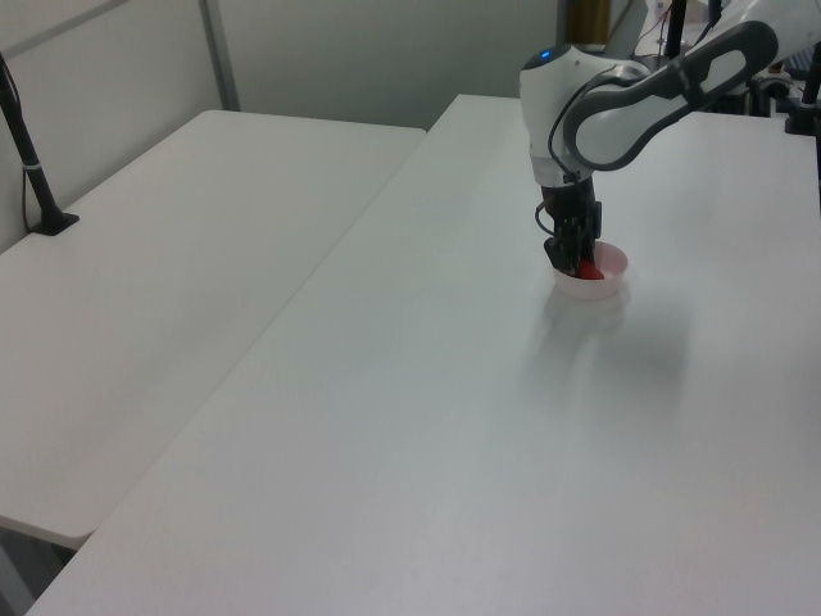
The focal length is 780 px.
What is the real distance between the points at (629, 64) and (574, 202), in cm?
20.1
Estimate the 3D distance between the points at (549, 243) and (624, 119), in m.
0.26
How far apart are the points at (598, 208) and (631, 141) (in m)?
0.27
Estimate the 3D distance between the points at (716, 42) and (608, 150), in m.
0.17
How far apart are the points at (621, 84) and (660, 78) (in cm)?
7.4
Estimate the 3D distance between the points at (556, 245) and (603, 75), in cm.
25.1
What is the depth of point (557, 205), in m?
1.13
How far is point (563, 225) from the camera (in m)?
1.15
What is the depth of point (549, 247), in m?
1.15
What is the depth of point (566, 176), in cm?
109.4
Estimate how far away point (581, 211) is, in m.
1.13
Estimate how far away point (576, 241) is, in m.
1.17
